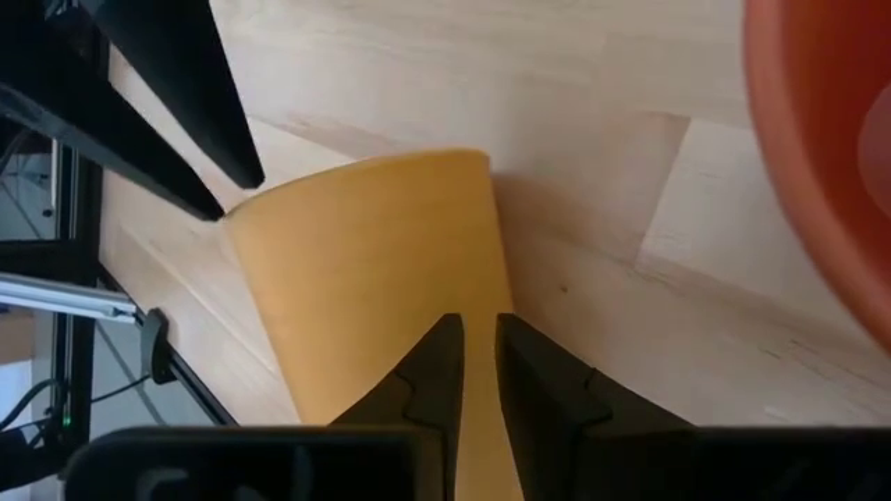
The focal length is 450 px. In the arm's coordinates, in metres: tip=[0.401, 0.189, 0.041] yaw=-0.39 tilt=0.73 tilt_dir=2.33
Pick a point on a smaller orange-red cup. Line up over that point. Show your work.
Smaller orange-red cup: at (829, 153)
Going straight down, the gripper lands at: (573, 298)
Offset right in the picture ≈ 0.064 m
Offset up in the picture ≈ 0.042 m
Picture right, in the arm's axes = (cos(yaw), sin(yaw)) = (cos(-0.39), sin(-0.39)) = (0.925, -0.380)
Picture up, in the arm's axes = (-sin(yaw), cos(yaw)) = (0.380, 0.925)
Move = offset right * picture right + offset up * picture up = 0.064 * (0.925, -0.380) + 0.042 * (0.380, 0.925) = (0.075, 0.015) m
New position = tip + move = (0.401, 0.189) + (0.075, 0.015) = (0.476, 0.204) m
Length of the move = sqrt(0.075^2 + 0.015^2) = 0.076 m
Already lined up (within 0.02 m)? 0.076 >= 0.02, so no
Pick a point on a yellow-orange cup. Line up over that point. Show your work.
Yellow-orange cup: at (371, 265)
Going straight down, the gripper lands at: (573, 298)
Offset right in the picture ≈ -0.024 m
Offset up in the picture ≈ 0.015 m
Picture right, in the arm's axes = (cos(yaw), sin(yaw)) = (cos(-0.39), sin(-0.39)) = (0.925, -0.380)
Picture up, in the arm's axes = (-sin(yaw), cos(yaw)) = (0.380, 0.925)
Move = offset right * picture right + offset up * picture up = -0.024 * (0.925, -0.380) + 0.015 * (0.380, 0.925) = (-0.017, 0.023) m
New position = tip + move = (0.401, 0.189) + (-0.017, 0.023) = (0.384, 0.212) m
Length of the move = sqrt((-0.017)^2 + 0.023^2) = 0.029 m
Already lined up (within 0.02 m)? 0.029 >= 0.02, so no
